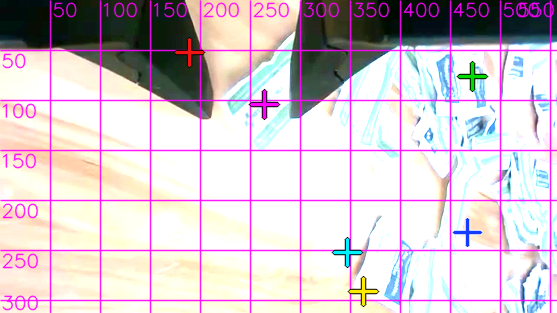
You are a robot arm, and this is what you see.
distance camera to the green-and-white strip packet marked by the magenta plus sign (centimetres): 12.0
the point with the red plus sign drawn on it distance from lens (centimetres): 8.5
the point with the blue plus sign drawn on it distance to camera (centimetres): 22.5
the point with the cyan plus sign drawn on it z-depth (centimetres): 15.0
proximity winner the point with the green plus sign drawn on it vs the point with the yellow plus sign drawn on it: point with the yellow plus sign drawn on it
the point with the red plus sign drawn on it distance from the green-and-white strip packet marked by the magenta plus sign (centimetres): 4.2
